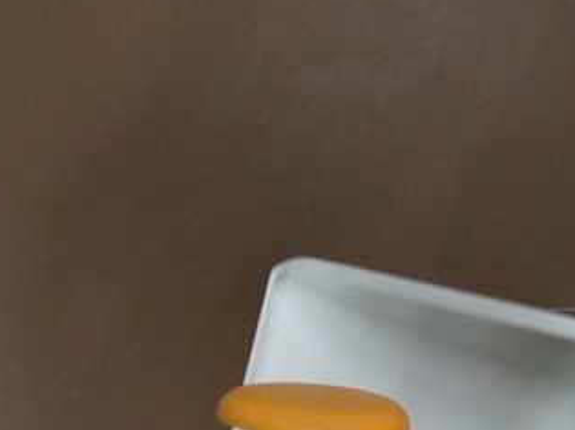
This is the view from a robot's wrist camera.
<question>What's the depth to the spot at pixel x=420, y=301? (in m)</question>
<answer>0.208 metres</answer>
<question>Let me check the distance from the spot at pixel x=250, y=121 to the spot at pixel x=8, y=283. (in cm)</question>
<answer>18.3 centimetres</answer>
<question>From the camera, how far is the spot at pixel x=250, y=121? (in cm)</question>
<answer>45.0 centimetres</answer>
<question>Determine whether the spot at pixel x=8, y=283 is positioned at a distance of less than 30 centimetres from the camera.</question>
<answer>no</answer>
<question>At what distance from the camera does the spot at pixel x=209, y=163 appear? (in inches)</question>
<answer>17.7 inches</answer>
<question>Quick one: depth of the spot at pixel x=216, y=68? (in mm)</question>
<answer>454 millimetres</answer>
